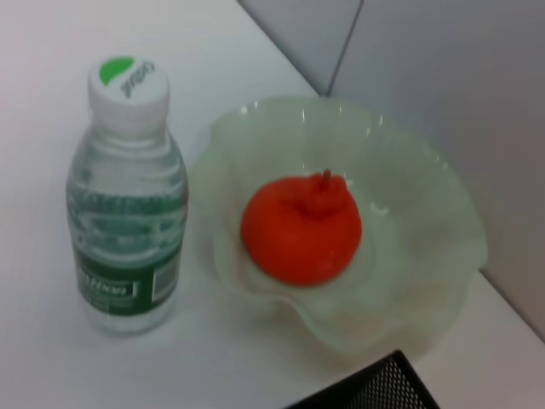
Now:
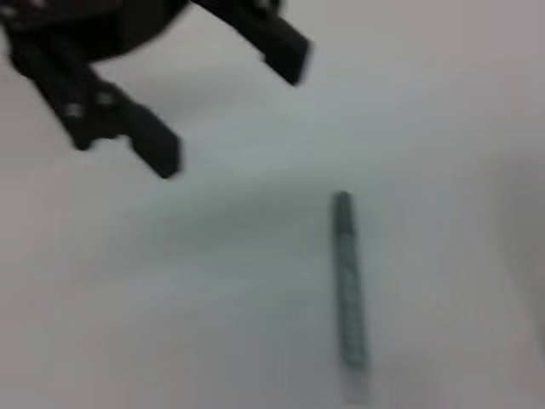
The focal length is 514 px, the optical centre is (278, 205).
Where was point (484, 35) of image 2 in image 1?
[105, 25]
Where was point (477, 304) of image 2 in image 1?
[24, 250]
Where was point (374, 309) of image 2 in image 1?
out of view
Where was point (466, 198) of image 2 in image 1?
[43, 163]
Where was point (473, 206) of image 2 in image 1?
[47, 170]
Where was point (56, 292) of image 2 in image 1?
out of view
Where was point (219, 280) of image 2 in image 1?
out of view
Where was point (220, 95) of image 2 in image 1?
out of view
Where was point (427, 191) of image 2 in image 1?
[8, 158]
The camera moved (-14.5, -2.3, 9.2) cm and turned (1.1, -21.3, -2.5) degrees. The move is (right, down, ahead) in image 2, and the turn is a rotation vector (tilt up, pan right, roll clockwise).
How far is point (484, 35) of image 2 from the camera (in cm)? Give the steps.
Same point in image 1: (105, 25)
Lens distortion: small
With the camera's turn undone = (105, 25) rotated by (-1.1, 21.3, 2.5) degrees = (310, 42)
Parallax in x = 310 − 484 = -174 px
Pixels from centre = 310 − 278 = 32 px
Depth = (focal length × move right − pixels from centre × move ahead) / parallax = (514 × (-14.5) − 32 × 9.2) / (-174) = (-7453 − 294.4) / (-174) = -7747.4 / (-174) = 44.5 cm
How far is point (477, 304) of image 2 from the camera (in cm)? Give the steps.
Same point in image 1: (24, 250)
Lens distortion: small
With the camera's turn undone = (24, 250) rotated by (-1.1, 21.3, 2.5) degrees = (231, 249)
Parallax in x = 231 − 477 = -246 px
Pixels from centre = 231 − 278 = -47 px
Depth = (focal length × move right − pixels from centre × move ahead) / parallax = (514 × (-14.5) − (-47) × 9.2) / (-246) = (-7453 − (-432.4)) / (-246) = -7020.6 / (-246) = 28.5 cm
